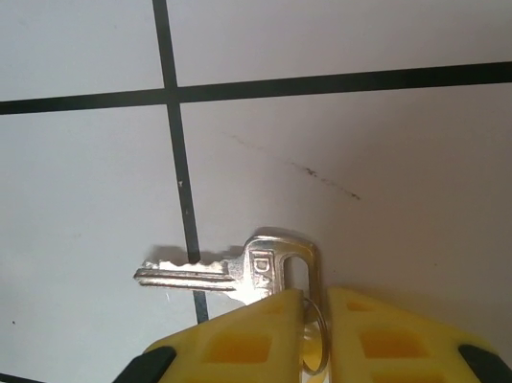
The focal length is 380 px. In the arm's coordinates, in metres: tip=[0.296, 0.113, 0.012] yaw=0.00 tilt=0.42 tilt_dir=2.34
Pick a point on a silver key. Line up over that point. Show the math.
Silver key: pixel (252, 276)
Where the gripper would land: (316, 304)
Error right in the image ≈ -0.018 m
Error up in the image ≈ 0.004 m
Image right, in the arm's axes = (cos(yaw), sin(yaw)) = (cos(0.00), sin(0.00)) = (1.000, 0.000)
Image up, in the arm's axes = (-sin(yaw), cos(yaw)) = (0.000, 1.000)
Move = error right × image right + error up × image up = -0.018 × (1.000, 0.000) + 0.004 × (0.000, 1.000) = (-0.018, 0.004) m
New position = tip + move = (0.296, 0.113) + (-0.018, 0.004) = (0.278, 0.117) m
Distance to move = √((-0.018)² + 0.004²) = 0.018 m
Lined up to begin with (within 0.02 m)? 0.018 < 0.02, so yes
